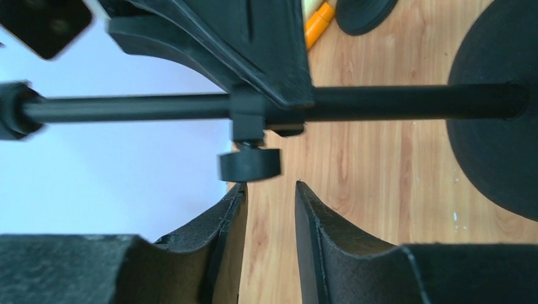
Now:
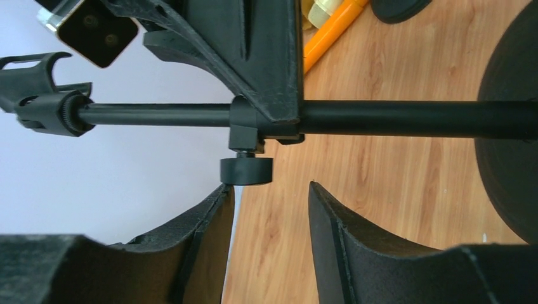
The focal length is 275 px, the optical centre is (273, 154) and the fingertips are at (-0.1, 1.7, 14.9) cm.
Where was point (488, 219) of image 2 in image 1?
[457, 200]
